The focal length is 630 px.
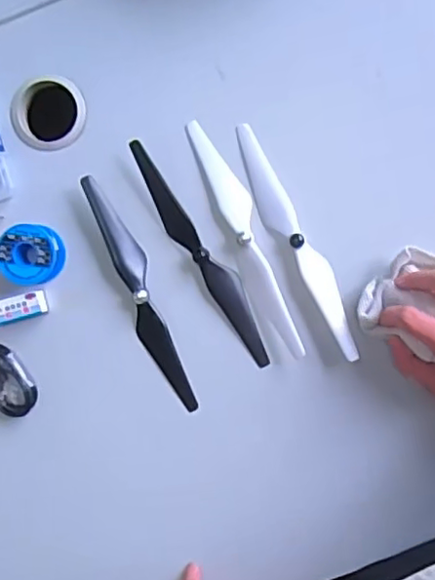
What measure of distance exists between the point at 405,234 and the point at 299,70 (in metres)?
0.196

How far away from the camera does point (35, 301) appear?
0.593m

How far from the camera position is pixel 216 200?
0.578 metres

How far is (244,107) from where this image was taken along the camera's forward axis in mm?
582

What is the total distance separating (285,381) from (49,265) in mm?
244

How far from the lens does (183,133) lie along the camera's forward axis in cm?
57.8

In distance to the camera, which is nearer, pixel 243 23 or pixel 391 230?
pixel 243 23

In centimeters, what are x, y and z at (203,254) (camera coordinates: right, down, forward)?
(-1.3, -3.3, 58.0)

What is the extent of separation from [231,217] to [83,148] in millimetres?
155

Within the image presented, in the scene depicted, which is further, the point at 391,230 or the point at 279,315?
the point at 391,230

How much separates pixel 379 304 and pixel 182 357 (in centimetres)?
19.1

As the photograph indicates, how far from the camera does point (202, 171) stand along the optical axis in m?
0.579

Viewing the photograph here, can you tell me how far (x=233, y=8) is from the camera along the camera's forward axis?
0.564 m

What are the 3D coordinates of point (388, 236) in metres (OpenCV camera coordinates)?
(0.174, -0.055, 0.627)

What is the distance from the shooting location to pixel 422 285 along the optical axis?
513 millimetres

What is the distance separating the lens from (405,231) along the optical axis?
633 mm

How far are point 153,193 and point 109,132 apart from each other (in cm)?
7.0

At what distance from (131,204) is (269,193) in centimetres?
13.0

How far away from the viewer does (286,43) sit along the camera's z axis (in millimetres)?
579

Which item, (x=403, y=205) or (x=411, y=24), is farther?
(x=403, y=205)

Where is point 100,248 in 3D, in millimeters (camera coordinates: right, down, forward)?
(-109, -39, 592)
